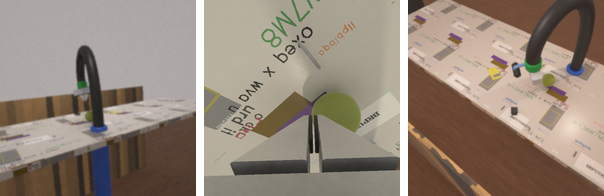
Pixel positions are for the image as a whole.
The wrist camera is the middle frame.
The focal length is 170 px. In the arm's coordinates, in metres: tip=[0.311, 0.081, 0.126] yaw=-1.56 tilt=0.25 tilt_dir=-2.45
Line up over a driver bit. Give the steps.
Driver bit: pixel (308, 54)
Spot straight below the gripper: (293, 41)
Gap right in the image ≈ 0.016 m
Gap up in the image ≈ -0.015 m
Image right, in the arm's axes = (cos(yaw), sin(yaw)) = (cos(-1.56), sin(-1.56)) = (0.011, -1.000)
Image up, in the arm's axes = (-sin(yaw), cos(yaw)) = (1.000, 0.011)
Move = gap right * image right + gap up * image up = 0.016 * (0.011, -1.000) + (-0.015) * (1.000, 0.011) = (-0.015, -0.016) m
Goal = tip + move = (0.311, 0.081) + (-0.015, -0.016) = (0.296, 0.065) m
Distance to move = sqrt((-0.015)^2 + (-0.016)^2) = 0.022 m
Already lined up (within 0.02 m)? 0.022 >= 0.02, so no
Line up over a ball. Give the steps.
Ball: pixel (338, 110)
Spot straight below the gripper: (293, 41)
Gap right in the image ≈ 0.041 m
Gap up in the image ≈ -0.067 m
Image right, in the arm's axes = (cos(yaw), sin(yaw)) = (cos(-1.56), sin(-1.56)) = (0.011, -1.000)
Image up, in the arm's axes = (-sin(yaw), cos(yaw)) = (1.000, 0.011)
Move = gap right * image right + gap up * image up = 0.041 * (0.011, -1.000) + (-0.067) * (1.000, 0.011) = (-0.067, -0.042) m
Goal = tip + move = (0.311, 0.081) + (-0.067, -0.042) = (0.244, 0.039) m
Distance to move = sqrt((-0.067)^2 + (-0.042)^2) = 0.079 m
Already lined up (within 0.02 m)? 0.079 >= 0.02, so no
